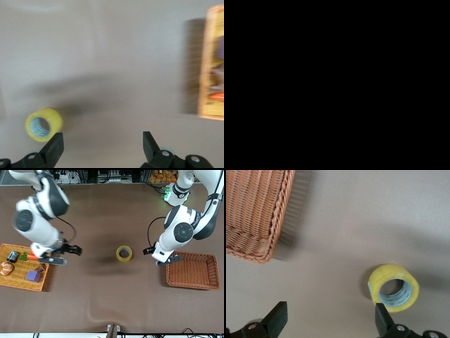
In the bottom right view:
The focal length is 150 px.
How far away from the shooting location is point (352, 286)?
399mm

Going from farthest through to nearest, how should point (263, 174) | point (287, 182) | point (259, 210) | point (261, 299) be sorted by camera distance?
1. point (261, 299)
2. point (259, 210)
3. point (263, 174)
4. point (287, 182)

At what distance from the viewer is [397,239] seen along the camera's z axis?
35.4 centimetres

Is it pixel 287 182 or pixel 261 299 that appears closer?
pixel 287 182

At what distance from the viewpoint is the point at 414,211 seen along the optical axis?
33.2 cm

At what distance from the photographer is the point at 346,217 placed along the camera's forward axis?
1.120 feet

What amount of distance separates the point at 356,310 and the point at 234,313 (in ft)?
1.181

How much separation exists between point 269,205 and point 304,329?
1.180 feet

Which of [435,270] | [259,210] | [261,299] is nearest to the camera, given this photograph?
[259,210]

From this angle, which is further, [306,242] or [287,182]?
[306,242]

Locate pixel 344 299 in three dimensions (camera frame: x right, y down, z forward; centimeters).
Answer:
(1.8, 12.7, 41.3)

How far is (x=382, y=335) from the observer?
0.403 feet

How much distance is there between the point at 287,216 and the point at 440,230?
1.171 feet

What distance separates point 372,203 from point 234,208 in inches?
12.17

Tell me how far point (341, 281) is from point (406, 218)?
221 millimetres

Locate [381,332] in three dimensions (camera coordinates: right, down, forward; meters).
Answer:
(0.037, 0.068, 0.128)

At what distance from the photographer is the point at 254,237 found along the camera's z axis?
351 millimetres

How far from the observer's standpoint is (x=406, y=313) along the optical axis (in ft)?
1.389

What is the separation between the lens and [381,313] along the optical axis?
12.6 centimetres

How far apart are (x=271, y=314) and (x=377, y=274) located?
10.82 inches

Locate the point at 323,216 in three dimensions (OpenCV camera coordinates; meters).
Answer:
(-0.033, -0.086, 0.341)

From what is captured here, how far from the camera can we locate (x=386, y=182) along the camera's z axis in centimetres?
31.5

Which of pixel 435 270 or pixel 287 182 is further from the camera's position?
pixel 435 270
